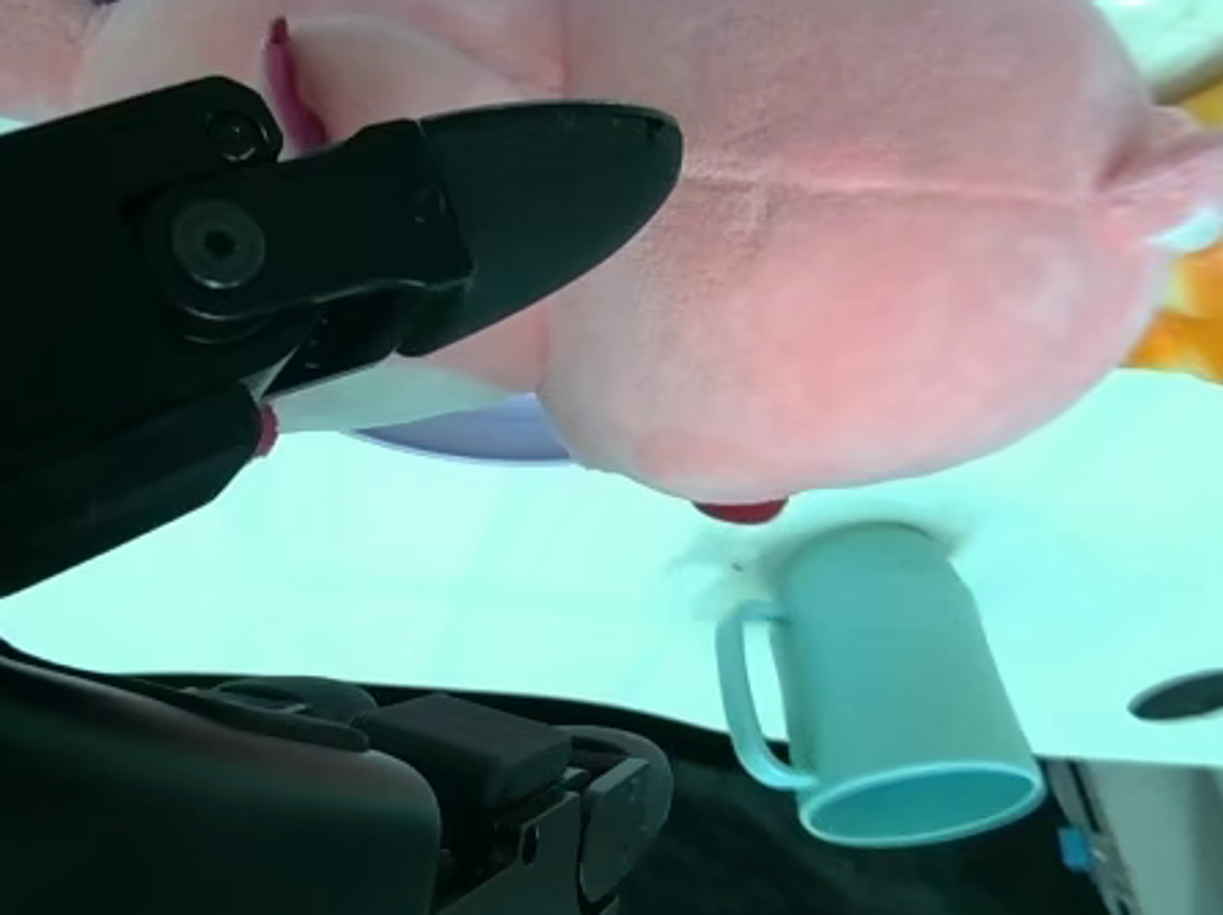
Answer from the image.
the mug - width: 0.092 meters
